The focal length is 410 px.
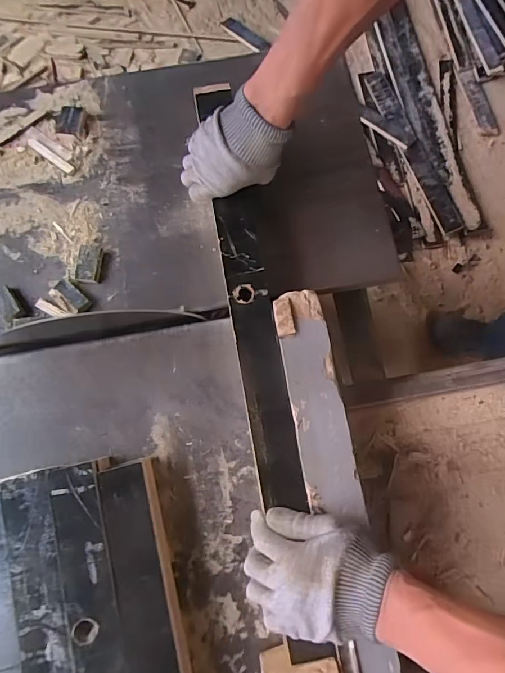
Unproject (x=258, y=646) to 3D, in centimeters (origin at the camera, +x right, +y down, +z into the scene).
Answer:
(0.7, 33.9, 45.2)

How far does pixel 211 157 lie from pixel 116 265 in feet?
0.620

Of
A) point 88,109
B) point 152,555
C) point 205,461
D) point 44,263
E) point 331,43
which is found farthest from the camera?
point 88,109

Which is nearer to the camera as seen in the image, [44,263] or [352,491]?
[352,491]

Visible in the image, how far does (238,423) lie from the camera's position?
19.75 inches

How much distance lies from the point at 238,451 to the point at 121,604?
191mm

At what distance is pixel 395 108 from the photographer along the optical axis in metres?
1.498

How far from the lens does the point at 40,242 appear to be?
1.822ft

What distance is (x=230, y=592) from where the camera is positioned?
0.467 metres

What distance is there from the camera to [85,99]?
23.96 inches

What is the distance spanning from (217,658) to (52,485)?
0.261 metres

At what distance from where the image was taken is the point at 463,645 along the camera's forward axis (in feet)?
0.955

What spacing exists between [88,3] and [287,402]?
1892 millimetres

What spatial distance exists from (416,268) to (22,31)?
5.431ft

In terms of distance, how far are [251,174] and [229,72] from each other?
267mm

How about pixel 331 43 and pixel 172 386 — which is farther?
pixel 172 386

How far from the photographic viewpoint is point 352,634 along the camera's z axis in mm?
383

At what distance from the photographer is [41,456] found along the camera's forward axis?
492 millimetres

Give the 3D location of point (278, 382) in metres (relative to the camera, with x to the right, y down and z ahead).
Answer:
(0.029, 0.051, 0.457)

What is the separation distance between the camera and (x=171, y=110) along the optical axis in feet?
1.976

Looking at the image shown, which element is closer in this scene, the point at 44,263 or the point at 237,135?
the point at 237,135

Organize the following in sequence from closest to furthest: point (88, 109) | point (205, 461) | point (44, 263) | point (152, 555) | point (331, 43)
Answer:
1. point (331, 43)
2. point (152, 555)
3. point (205, 461)
4. point (44, 263)
5. point (88, 109)

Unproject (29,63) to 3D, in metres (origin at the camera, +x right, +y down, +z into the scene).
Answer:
(-0.810, -0.994, 1.503)
